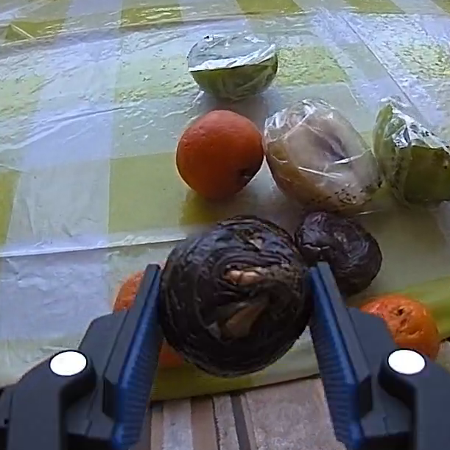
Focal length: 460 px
| width across the small orange located at (219,152) | 4.3 cm |
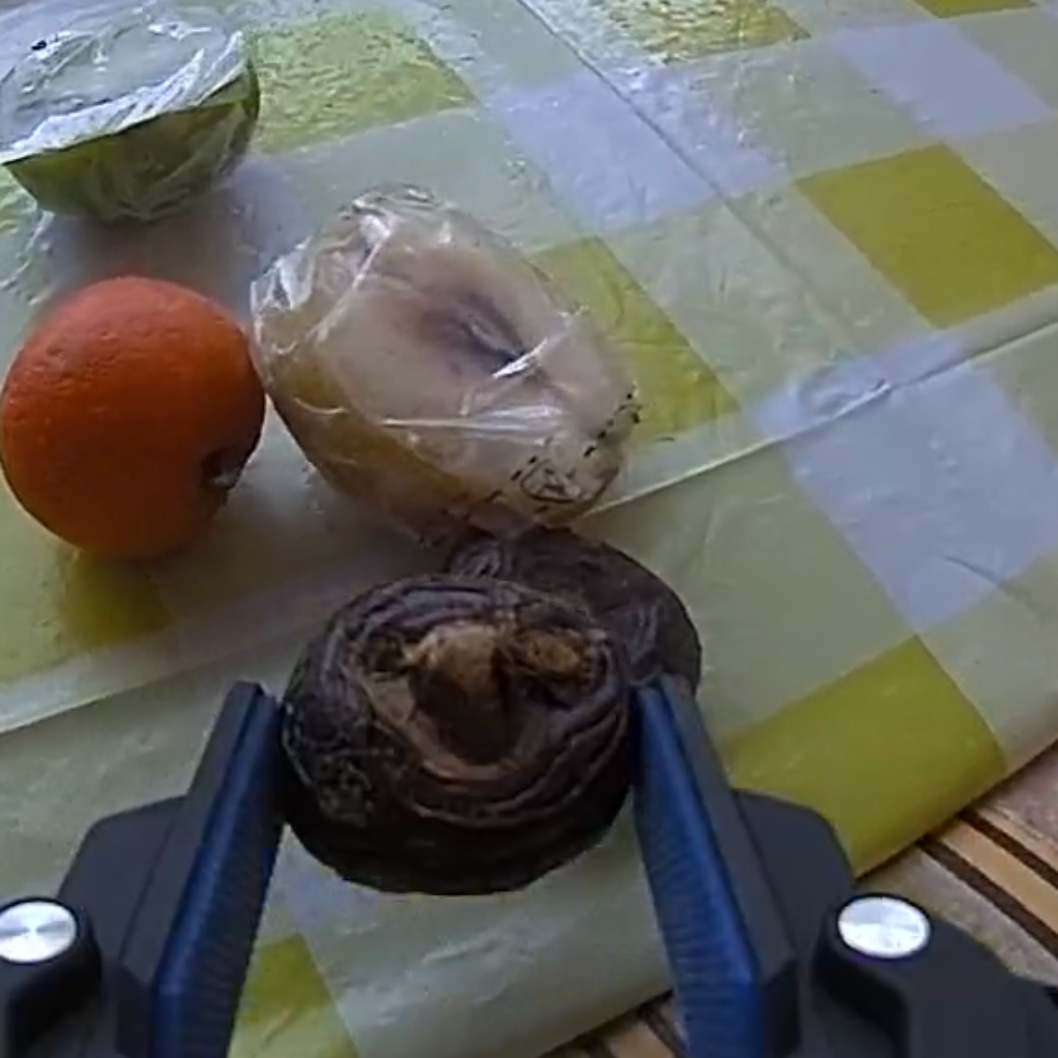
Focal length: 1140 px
| width across the orange located at (134,400) | 3.8 cm |
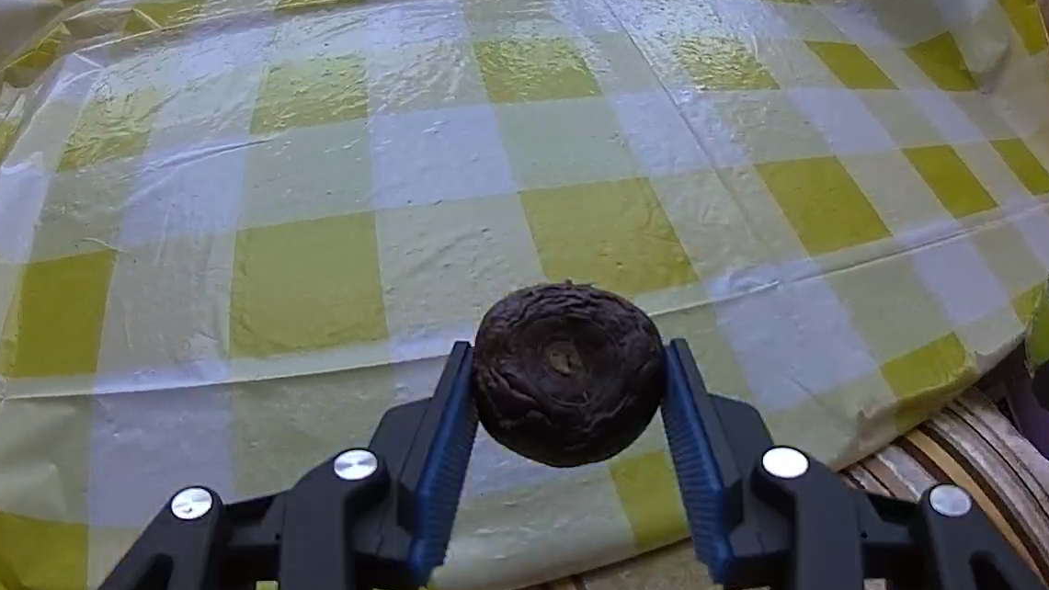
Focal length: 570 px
| width across the dark wrinkled fruit | 3.8 cm |
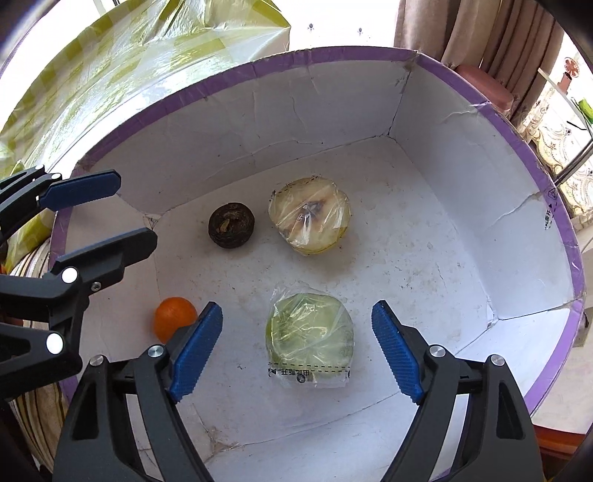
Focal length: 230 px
| width across the pale cut fruit located at (310,211) | 5.7 cm |
